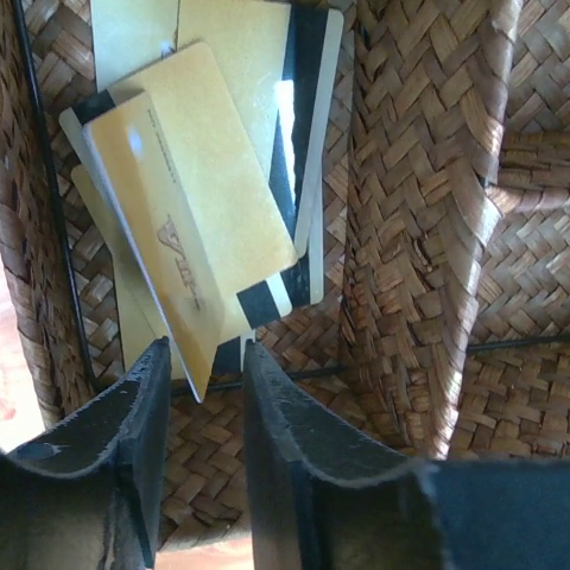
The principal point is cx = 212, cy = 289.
(1) Measured from the camera, what are the coordinates of the tan-gold credit card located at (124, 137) along x right, y down, z forward? Please use cm.
Solution: -2.8, -4.8, 16.1
